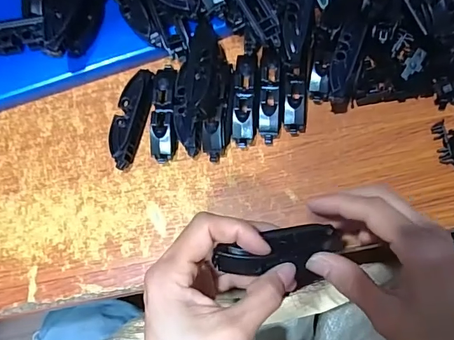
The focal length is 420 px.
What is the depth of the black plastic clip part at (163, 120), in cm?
33.6
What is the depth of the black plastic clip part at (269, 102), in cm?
33.9
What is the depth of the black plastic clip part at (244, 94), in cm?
33.7
